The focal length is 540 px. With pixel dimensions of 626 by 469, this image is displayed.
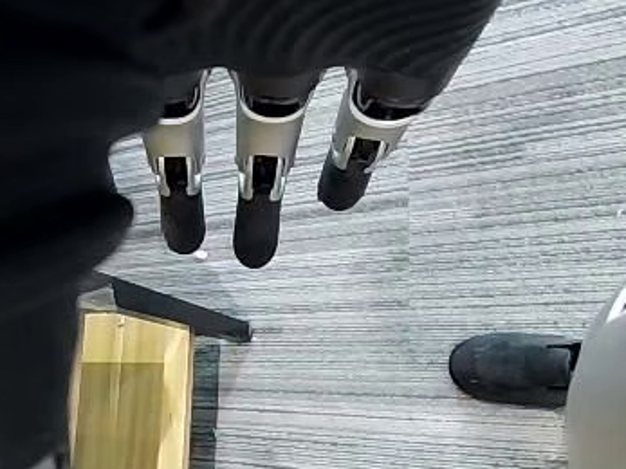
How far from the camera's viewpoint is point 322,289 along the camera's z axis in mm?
620

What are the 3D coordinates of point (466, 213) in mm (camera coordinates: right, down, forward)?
(154, -19, 600)

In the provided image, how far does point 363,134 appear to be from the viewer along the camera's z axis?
0.438 ft

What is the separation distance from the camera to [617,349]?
183mm

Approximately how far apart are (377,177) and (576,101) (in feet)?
0.656

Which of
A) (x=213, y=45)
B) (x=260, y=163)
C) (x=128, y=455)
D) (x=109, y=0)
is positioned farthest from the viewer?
(x=128, y=455)

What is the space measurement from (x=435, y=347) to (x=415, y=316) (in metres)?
0.036

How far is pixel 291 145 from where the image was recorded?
13.5cm

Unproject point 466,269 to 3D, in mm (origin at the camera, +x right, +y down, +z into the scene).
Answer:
(152, 38, 585)

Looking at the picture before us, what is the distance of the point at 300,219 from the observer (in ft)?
2.123

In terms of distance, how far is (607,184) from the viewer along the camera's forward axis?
1.883 ft

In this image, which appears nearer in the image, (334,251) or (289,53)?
(289,53)

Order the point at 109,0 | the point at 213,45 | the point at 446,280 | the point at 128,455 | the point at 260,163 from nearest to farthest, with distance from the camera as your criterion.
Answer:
the point at 109,0
the point at 213,45
the point at 260,163
the point at 128,455
the point at 446,280

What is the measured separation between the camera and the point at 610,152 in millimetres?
581

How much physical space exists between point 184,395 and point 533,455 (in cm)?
33.5

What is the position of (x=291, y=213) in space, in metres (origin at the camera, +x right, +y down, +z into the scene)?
(-0.027, -0.023, 0.653)

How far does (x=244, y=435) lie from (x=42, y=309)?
600 millimetres

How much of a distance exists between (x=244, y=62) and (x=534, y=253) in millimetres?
547

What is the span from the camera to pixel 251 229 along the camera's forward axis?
16.6 centimetres

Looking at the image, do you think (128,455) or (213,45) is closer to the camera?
(213,45)

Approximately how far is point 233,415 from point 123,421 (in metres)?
0.152

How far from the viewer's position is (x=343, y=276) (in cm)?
61.7
